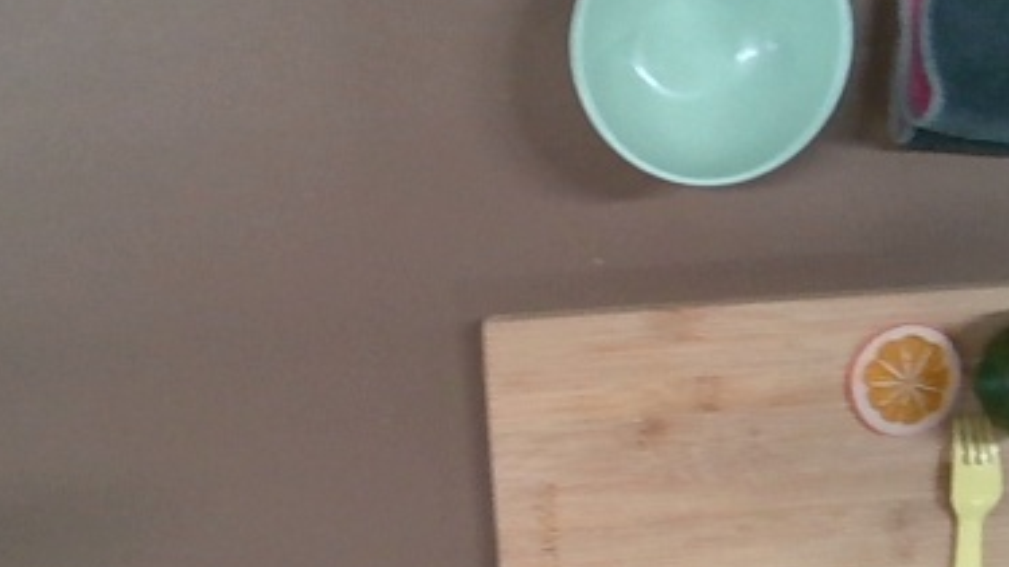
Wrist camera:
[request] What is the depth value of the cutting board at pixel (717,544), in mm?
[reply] The camera is 547 mm from the cutting board at pixel (717,544).
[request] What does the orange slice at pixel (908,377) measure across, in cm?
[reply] The orange slice at pixel (908,377): about 5.6 cm.
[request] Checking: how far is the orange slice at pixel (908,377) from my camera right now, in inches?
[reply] The depth is 20.6 in.
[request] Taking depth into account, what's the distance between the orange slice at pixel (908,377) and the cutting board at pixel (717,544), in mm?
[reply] Close to 129 mm.
